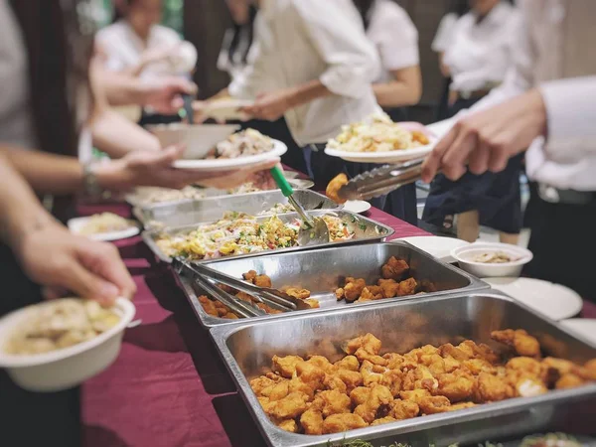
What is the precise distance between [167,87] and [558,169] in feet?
2.34

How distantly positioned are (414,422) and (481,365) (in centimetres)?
33

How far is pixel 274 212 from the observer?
149 cm

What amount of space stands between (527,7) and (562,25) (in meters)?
0.13

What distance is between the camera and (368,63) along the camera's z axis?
6.52ft

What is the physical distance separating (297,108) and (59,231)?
4.28 feet

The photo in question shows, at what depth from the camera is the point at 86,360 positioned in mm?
684

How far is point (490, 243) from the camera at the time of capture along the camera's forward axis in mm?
1382

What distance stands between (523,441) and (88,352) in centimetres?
69

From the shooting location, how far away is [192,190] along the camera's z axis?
3.77ft

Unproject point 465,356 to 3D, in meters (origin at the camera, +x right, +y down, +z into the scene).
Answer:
(0.36, 0.28, 1.23)

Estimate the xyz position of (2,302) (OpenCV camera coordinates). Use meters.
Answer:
(-0.34, 0.09, 0.66)

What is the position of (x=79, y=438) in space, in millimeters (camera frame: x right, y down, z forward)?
(-286, 282, 759)

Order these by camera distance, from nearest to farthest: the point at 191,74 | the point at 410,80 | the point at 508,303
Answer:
the point at 191,74 < the point at 508,303 < the point at 410,80

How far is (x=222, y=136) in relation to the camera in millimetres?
1039

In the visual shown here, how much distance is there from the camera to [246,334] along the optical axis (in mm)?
1241

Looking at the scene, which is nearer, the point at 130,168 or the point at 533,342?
the point at 130,168

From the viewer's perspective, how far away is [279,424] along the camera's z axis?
108 cm

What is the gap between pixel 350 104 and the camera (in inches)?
86.0

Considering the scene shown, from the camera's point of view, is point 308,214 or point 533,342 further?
point 308,214

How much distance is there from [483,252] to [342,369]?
1.51 feet

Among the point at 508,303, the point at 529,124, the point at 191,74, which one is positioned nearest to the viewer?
the point at 529,124

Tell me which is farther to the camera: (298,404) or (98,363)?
(298,404)
